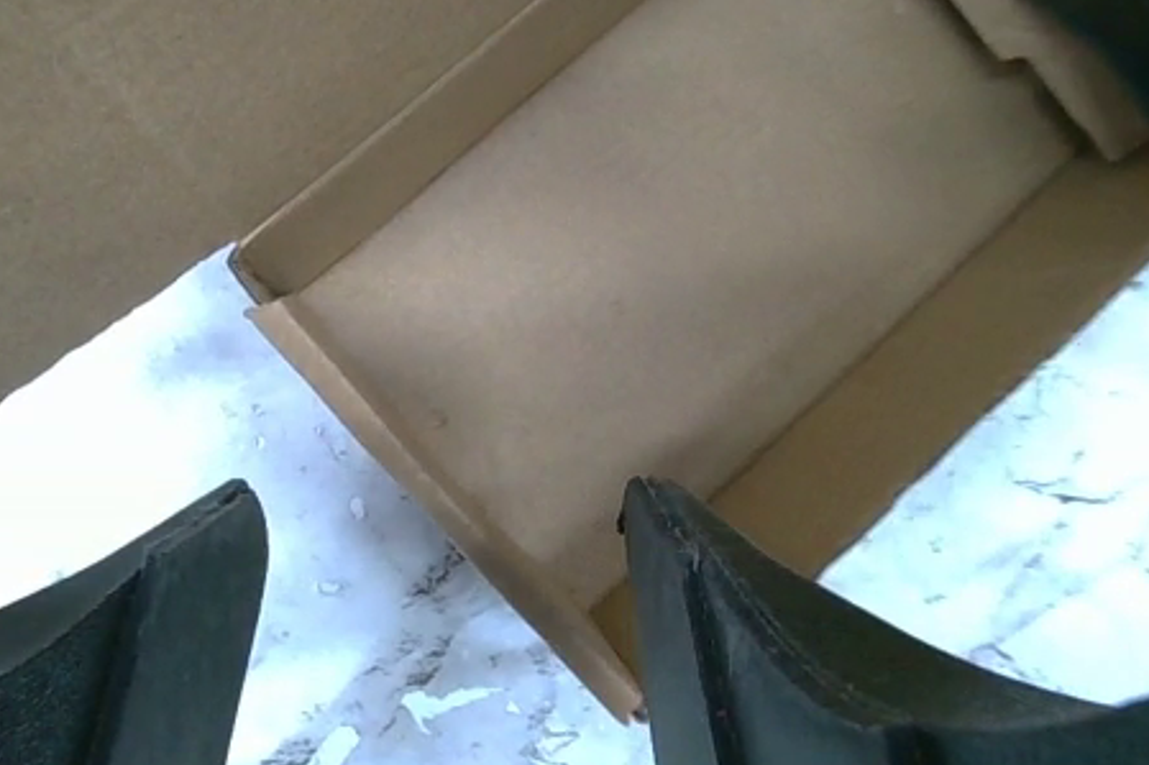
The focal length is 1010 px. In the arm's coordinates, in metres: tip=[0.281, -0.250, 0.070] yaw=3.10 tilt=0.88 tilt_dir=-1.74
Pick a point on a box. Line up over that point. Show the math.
Box: at (618, 108)
Where the gripper would land: (417, 468)
Offset right in the image ≈ 0.043 m
Offset up in the image ≈ 0.074 m
Image right, in the arm's axes = (cos(yaw), sin(yaw)) = (cos(3.10), sin(3.10)) = (-0.999, 0.042)
Image up, in the arm's axes = (-sin(yaw), cos(yaw)) = (-0.042, -0.999)
Move = offset right × image right + offset up × image up = 0.043 × (-0.999, 0.042) + 0.074 × (-0.042, -0.999) = (-0.046, -0.072) m
New position = tip + move = (0.281, -0.250) + (-0.046, -0.072) = (0.235, -0.322) m
Length of the move = √((-0.046)² + (-0.072)²) = 0.085 m
Lined up to begin with (within 0.02 m)? 0.085 ≥ 0.02, so no
